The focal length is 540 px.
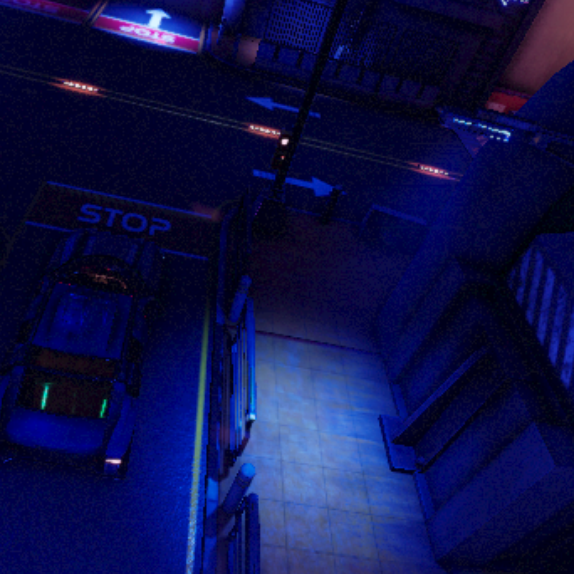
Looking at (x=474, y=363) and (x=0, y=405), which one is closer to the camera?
(x=0, y=405)

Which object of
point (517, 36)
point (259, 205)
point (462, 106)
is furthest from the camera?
point (462, 106)

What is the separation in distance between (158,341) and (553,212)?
7.07 m

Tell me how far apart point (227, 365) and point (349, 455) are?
8.71 ft

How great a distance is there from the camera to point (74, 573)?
6.52 m

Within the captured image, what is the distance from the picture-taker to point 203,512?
7.71 metres

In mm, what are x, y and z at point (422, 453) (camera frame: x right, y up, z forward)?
(2210, -2840, 9328)

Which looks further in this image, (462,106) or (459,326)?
(462,106)

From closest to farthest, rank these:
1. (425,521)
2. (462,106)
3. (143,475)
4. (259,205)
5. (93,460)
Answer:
(93,460) < (143,475) < (425,521) < (259,205) < (462,106)

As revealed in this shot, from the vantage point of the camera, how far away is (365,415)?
32.8 ft

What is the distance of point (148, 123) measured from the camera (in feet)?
54.1

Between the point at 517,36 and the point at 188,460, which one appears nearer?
the point at 188,460

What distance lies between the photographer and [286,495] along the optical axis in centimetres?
820

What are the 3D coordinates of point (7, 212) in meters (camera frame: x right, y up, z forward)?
(-6.27, 1.66, 11.35)

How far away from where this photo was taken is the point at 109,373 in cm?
712

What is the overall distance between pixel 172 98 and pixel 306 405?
12985mm

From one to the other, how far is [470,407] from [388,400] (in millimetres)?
2282

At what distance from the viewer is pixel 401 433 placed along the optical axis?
9.37 m

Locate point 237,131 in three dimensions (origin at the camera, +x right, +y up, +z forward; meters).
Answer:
(-1.75, 5.09, 17.89)

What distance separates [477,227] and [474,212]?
0.25m

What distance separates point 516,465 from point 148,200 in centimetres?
998

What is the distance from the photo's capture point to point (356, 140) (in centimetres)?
2025

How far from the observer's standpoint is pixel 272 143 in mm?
17999
